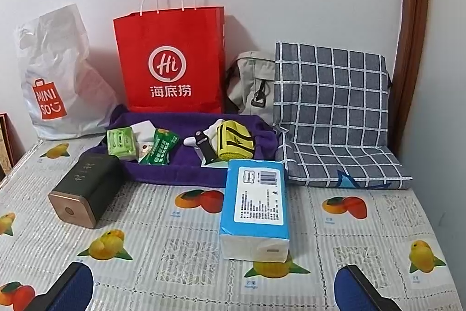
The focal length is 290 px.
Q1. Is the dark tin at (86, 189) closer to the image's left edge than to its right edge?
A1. yes

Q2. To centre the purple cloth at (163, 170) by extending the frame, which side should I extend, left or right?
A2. left

